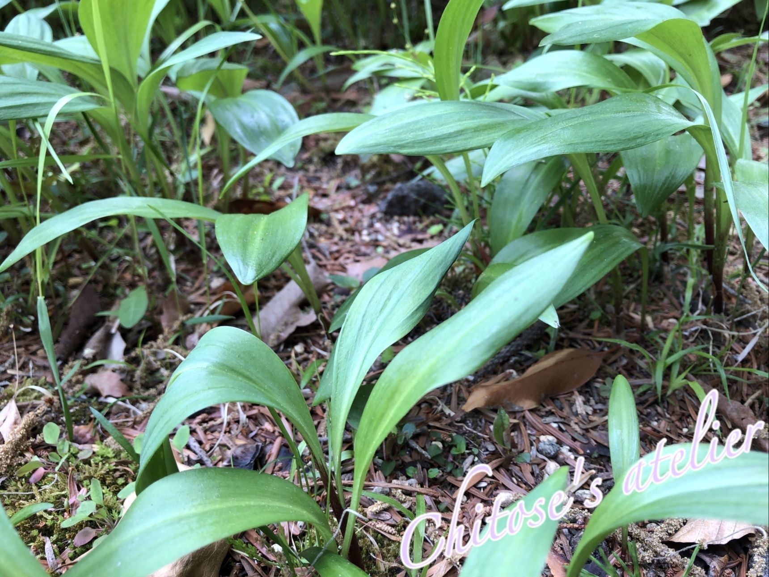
Nearer to camera: the green broad leaf at (463,343), or the dry brown leaf at (539,381)?
[A] the dry brown leaf
[B] the green broad leaf
B

Along whichever side is longest, how long is the dark rock at (414,198)?
[A] 13.9 centimeters
[B] 9.6 centimeters
[C] 4.6 centimeters
[D] 6.6 centimeters
D

Not the pixel distance, the real one: how far is the dry brown leaf at (539,381) from the green broad leaf at (463,343)?
[A] 18.3 centimeters
[B] 4.5 centimeters
[C] 9.1 centimeters
A

Compute the depth of the dark rock at (414,198) in camera coordinates.
[A] 42.8 centimeters
[B] 111.0 centimeters
[C] 68.9 centimeters
C

